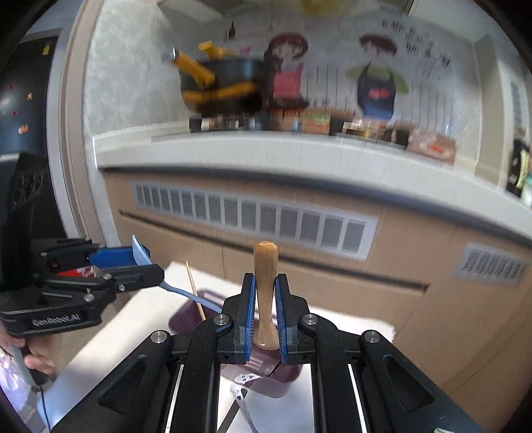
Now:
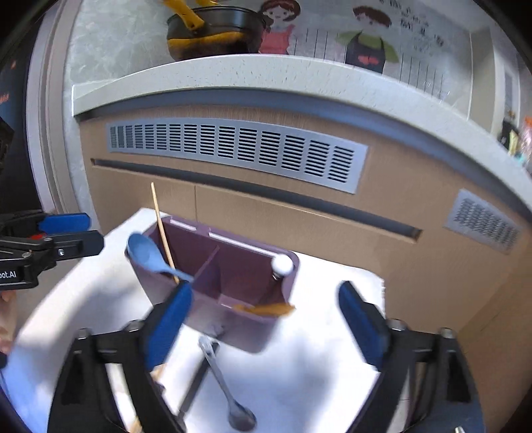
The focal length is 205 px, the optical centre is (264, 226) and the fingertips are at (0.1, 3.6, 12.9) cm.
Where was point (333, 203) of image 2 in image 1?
[347, 268]
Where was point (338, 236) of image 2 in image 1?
[352, 294]
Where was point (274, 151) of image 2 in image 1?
[292, 225]
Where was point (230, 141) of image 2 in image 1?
[252, 215]
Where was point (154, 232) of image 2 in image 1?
[191, 308]
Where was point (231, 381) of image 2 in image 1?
[255, 418]
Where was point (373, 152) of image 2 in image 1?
[383, 221]
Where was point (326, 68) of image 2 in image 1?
[336, 151]
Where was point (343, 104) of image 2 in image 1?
[355, 186]
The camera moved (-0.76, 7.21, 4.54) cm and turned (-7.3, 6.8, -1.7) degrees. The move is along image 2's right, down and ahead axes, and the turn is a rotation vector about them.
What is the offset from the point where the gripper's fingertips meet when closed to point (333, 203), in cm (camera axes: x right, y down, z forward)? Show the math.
Same point in image 1: (347, 268)
Lens distortion: too large to triangulate
Estimated depth ~ 32.7 cm
Right of the camera ~ 11.4 cm
Down from the camera ~ -3.8 cm
From the fingertips = (right, down, depth) - fingertips = (11.4, -3.8, 32.7) - (0.1, 3.6, 12.9) = (11.3, -7.4, 19.8) cm
Between the fingers? no
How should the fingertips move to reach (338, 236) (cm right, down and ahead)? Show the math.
Same point in image 1: (352, 294)
Lens distortion: too large to triangulate
Estimated depth ~ 34.7 cm
Right of the camera ~ 13.1 cm
Down from the camera ~ 1.9 cm
From the fingertips = (right, down, depth) - fingertips = (13.1, 1.9, 34.7) - (0.1, 3.6, 12.9) = (13.0, -1.7, 21.8) cm
Between the fingers? no
